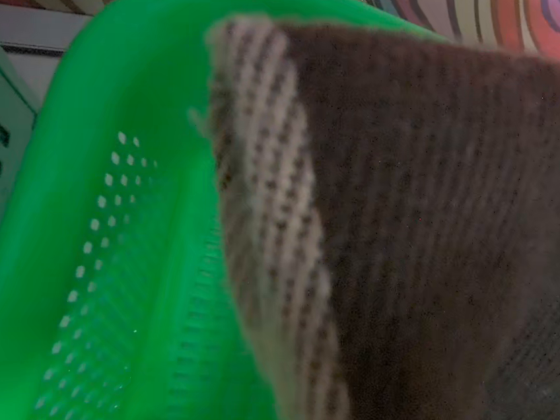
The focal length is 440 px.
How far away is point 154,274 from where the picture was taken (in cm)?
22.8

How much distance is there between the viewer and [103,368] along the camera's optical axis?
19.5 centimetres

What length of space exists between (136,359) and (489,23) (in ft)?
0.917

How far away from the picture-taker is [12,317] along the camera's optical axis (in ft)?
0.469

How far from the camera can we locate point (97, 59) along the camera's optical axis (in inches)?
6.33

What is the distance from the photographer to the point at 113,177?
173 mm

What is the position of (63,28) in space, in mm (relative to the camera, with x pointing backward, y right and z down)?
(-280, -111, -93)

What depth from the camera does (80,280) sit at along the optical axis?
163mm

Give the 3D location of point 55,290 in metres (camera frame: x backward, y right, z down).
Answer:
(-0.151, -0.061, 0.022)

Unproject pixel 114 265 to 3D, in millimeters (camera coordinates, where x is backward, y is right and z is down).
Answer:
(-188, -57, 19)

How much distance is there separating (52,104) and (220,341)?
5.03 inches

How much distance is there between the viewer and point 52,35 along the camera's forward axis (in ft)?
0.916

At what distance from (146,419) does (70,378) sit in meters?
0.065

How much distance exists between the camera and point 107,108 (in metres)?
0.162

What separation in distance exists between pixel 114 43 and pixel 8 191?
3.88 inches

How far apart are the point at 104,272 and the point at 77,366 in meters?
0.030

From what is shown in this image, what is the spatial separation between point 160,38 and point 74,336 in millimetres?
98

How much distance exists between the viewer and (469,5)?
0.263 metres
